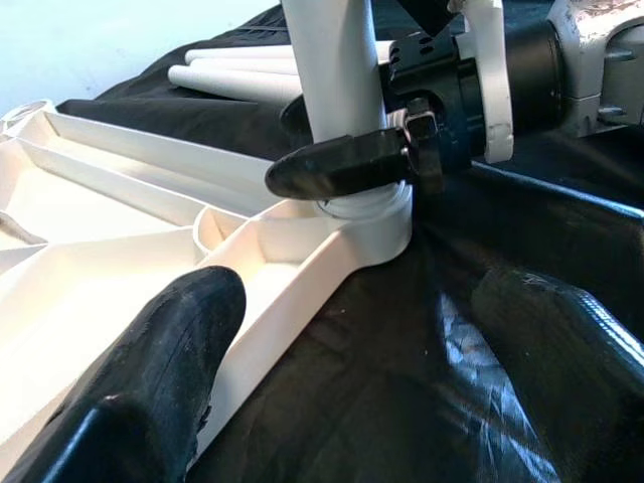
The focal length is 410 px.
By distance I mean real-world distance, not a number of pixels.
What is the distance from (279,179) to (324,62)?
0.057 metres

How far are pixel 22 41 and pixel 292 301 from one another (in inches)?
25.37

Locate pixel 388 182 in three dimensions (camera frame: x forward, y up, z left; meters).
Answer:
(0.184, 0.027, -0.027)

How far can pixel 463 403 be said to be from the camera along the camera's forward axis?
0.145 meters

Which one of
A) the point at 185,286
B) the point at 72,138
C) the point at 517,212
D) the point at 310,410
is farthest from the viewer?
the point at 72,138

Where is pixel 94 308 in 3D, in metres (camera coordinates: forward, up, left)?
(0.229, -0.038, 0.134)

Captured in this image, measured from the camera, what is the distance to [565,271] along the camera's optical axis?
0.175 meters

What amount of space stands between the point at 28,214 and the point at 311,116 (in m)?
0.276

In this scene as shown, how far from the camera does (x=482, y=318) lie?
96 mm

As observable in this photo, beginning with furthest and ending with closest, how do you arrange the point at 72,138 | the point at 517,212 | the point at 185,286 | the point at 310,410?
the point at 72,138, the point at 517,212, the point at 310,410, the point at 185,286

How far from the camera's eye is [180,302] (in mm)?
74

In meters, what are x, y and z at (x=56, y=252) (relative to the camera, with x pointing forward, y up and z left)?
(0.247, -0.006, 0.167)

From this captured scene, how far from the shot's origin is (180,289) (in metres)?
0.078

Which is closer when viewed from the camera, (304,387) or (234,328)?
(234,328)

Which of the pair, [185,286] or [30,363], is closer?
[185,286]

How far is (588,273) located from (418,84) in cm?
10.7

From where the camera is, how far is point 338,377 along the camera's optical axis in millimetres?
163

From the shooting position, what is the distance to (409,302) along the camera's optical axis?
0.183m

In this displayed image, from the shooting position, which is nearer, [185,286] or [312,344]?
[185,286]

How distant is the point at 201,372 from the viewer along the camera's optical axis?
7.5 centimetres

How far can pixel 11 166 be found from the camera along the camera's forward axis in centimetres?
38.5

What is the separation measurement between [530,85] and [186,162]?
24.1 centimetres
